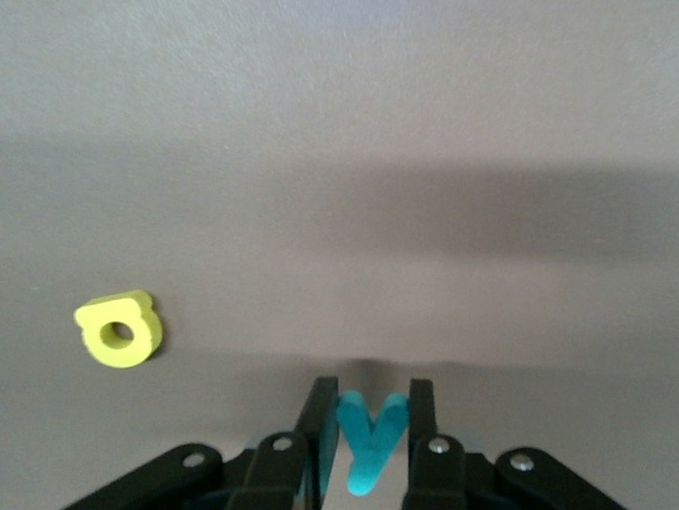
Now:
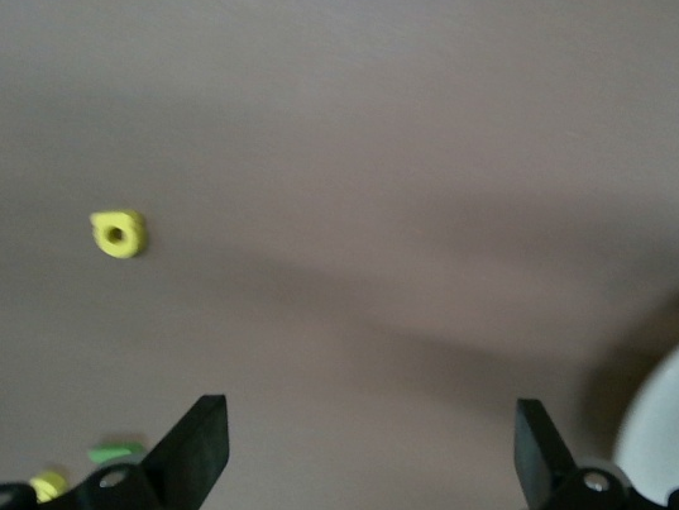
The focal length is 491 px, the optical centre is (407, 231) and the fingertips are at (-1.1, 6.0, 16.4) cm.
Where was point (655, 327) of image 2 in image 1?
out of view
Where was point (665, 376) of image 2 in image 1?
out of view
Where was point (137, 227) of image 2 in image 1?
[149, 315]
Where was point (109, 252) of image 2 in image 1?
[109, 362]
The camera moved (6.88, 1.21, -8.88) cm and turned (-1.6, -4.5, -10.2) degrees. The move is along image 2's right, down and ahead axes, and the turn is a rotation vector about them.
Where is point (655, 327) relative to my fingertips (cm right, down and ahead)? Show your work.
In image 1: out of view, so can't triangulate
Estimated depth ≈ 24.4 cm
Right of the camera = (x − centre x) × depth ÷ focal length = (655 − 407) × 24.4 ÷ 491 = 12.3 cm
Down from the camera = (y − centre y) × depth ÷ focal length = (327 − 231) × 24.4 ÷ 491 = 4.8 cm
From the fingertips = (right, down, depth) − fingertips = (12.3, 4.8, 24.4) − (-1.1, 6.0, 16.4) = (13.4, -1.2, 8.0) cm
If I closed now, would that point be between the fingertips? no
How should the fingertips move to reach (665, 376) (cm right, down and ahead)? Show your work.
In image 1: out of view, so can't triangulate
Estimated depth ≈ 22.6 cm
Right of the camera ≈ 12.0 cm
Down from the camera ≈ 6.8 cm
From the fingertips = (right, down, depth) − fingertips = (12.0, 6.8, 22.6) − (-1.1, 6.0, 16.4) = (13.1, 0.8, 6.2) cm
If I closed now, would that point be between the fingertips? no
